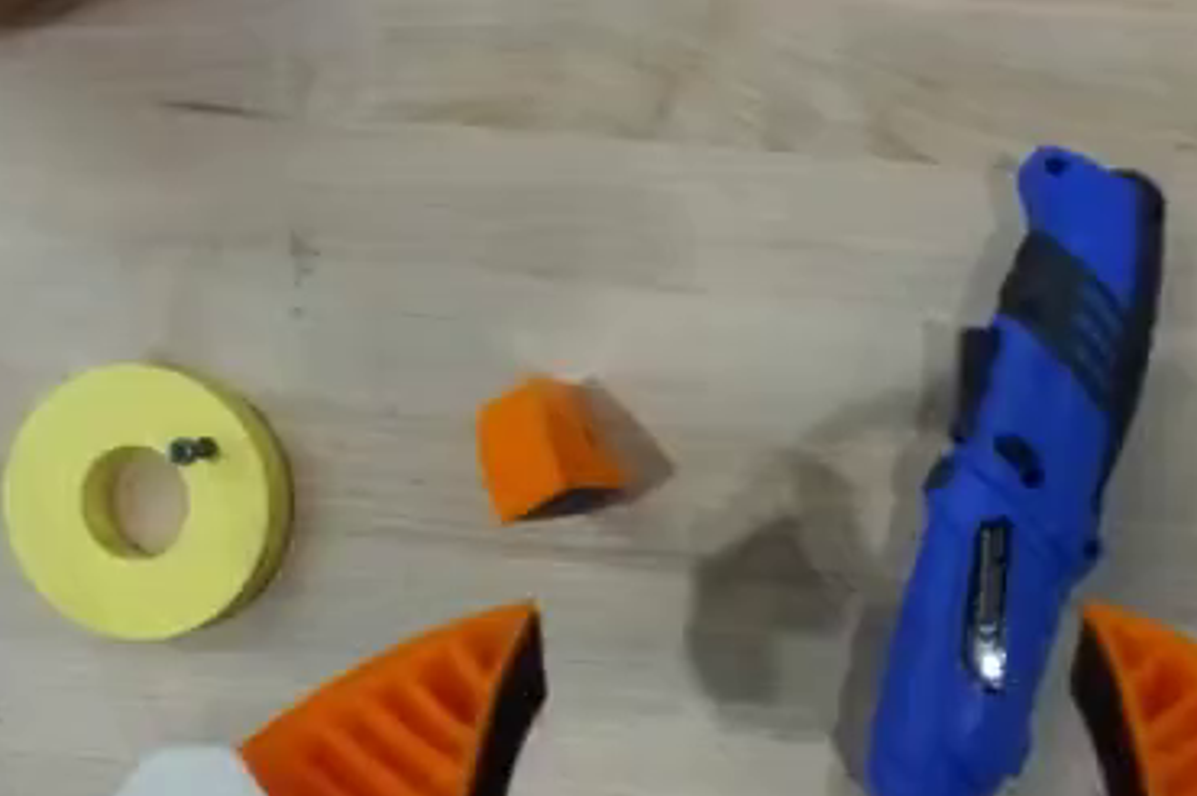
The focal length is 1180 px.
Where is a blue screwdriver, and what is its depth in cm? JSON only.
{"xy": [1001, 512], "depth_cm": 34.3}
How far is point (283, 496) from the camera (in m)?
0.392
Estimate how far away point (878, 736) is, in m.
0.356
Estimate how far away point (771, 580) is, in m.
0.390
